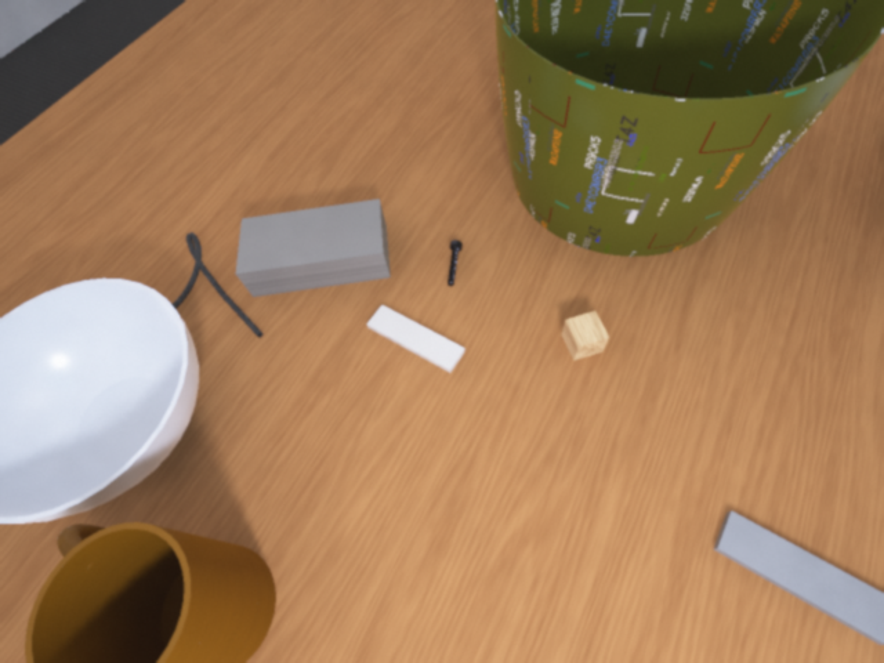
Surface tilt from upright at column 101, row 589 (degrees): 0
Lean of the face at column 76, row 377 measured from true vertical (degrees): 50
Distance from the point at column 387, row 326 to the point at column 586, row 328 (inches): 6
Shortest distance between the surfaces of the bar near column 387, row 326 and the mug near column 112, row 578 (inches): 7
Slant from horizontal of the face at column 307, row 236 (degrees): 0
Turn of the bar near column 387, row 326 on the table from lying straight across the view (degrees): 32
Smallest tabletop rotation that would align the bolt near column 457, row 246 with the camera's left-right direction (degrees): 83
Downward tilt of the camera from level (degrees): 61
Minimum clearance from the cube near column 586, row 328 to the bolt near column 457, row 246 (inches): 4
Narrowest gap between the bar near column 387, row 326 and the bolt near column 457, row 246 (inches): 2
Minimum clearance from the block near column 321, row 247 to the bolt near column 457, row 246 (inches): 2
